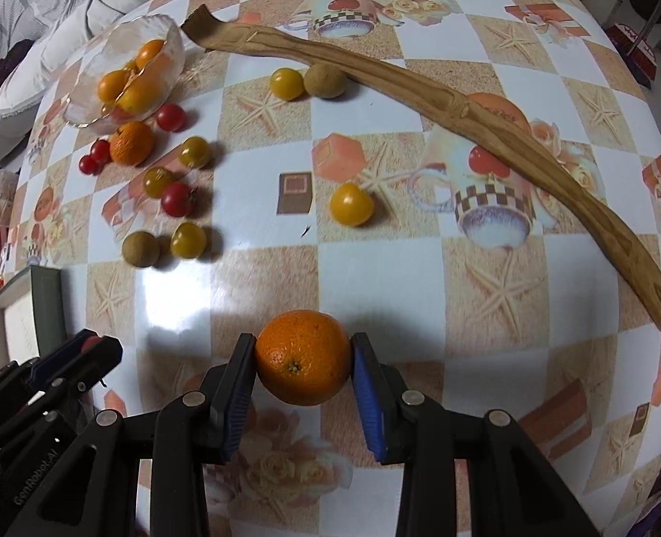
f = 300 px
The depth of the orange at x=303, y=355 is 9.8 cm.
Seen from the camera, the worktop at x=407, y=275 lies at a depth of 15.1 cm.
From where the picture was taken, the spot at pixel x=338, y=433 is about 14.8 cm away.
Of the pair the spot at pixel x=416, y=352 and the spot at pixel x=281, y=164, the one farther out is the spot at pixel x=281, y=164.
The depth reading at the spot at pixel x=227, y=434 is 6.3 cm.
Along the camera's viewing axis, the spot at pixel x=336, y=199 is 14.7 cm out.
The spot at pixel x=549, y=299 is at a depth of 13.6 cm.
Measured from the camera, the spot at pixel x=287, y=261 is 16.2 cm away.
